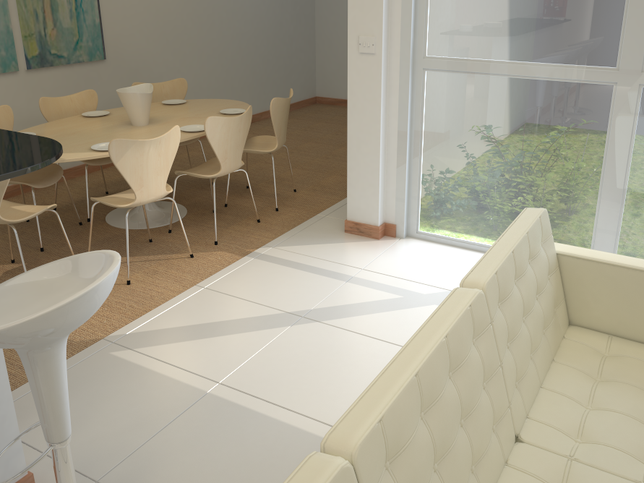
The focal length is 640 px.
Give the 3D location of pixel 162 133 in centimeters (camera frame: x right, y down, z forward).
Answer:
(-112, -76, 449)

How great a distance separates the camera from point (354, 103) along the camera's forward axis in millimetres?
4277

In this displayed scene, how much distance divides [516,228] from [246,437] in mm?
1360

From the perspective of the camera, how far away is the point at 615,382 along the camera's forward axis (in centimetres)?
221

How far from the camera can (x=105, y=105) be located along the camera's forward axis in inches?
241

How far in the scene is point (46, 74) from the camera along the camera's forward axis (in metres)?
5.53

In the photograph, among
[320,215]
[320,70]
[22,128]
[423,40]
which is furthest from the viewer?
[320,70]

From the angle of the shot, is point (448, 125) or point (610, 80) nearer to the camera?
point (610, 80)

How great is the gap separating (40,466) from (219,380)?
2.63ft

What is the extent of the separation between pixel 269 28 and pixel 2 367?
6.67 meters

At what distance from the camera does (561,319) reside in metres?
2.48

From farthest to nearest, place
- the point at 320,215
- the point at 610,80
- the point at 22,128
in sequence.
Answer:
the point at 22,128
the point at 320,215
the point at 610,80

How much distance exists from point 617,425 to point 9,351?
2.79 metres

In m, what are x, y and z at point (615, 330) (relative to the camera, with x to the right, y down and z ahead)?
(1.14, 0.35, 2.48)

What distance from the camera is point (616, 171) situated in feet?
12.1

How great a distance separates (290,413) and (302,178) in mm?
3404

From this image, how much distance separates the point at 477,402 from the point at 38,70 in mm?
5054

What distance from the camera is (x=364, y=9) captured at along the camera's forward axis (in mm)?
4002

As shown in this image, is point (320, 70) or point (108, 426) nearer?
point (108, 426)

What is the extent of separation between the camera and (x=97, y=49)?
19.3ft

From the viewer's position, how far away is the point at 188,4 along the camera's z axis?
6761mm

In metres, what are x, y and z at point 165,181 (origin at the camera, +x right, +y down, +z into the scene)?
(-0.98, -0.37, 4.00)

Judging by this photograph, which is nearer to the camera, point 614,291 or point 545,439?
point 545,439
